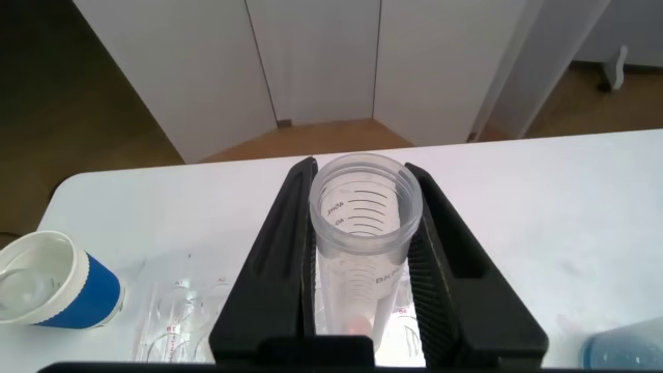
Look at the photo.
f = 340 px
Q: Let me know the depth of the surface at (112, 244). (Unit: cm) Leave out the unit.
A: 37.9
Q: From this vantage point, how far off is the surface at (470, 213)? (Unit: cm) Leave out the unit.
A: 37.1
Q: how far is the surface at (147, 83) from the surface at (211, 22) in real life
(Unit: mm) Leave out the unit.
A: 270
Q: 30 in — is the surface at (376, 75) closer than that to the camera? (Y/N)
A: N
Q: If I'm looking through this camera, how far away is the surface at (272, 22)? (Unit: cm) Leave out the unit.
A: 101.2
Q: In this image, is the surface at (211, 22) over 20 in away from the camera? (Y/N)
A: Y
